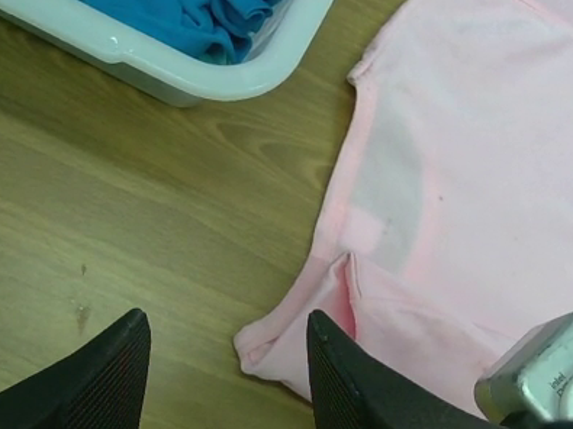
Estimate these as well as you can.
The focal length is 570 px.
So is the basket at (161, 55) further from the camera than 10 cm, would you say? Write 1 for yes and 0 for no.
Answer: 1
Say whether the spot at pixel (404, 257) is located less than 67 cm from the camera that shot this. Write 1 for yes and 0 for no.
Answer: 1
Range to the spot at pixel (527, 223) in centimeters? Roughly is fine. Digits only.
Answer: 37
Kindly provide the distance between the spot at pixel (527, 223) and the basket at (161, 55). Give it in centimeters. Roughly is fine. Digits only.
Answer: 26
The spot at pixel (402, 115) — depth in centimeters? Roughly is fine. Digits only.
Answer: 36
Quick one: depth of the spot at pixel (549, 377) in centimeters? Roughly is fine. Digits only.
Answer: 15
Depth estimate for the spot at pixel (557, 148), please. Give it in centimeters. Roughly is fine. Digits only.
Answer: 39
